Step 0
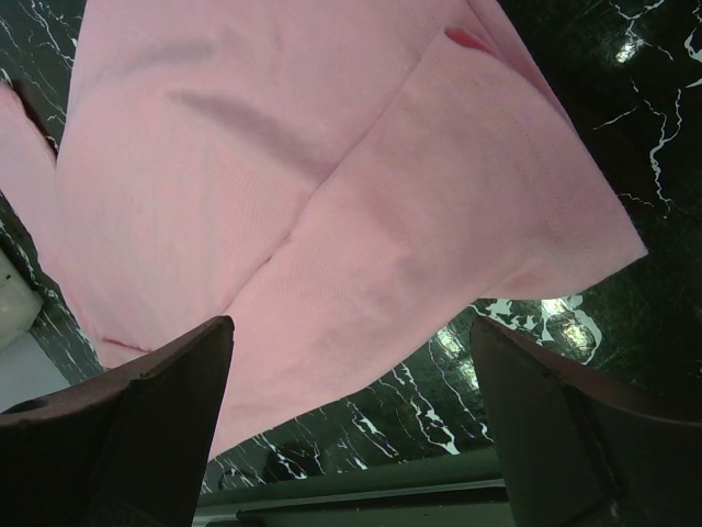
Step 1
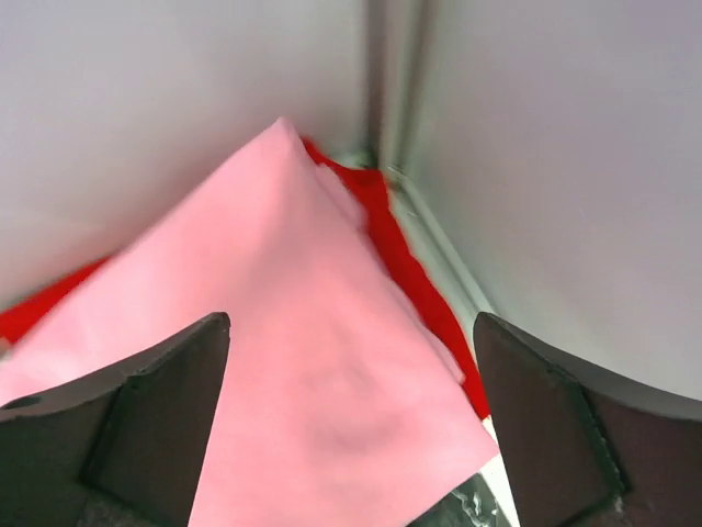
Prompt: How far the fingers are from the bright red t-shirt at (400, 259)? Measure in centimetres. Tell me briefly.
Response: approx 11.2 cm

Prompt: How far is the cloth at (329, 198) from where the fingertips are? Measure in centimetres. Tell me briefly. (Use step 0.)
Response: I estimate 11.5 cm.

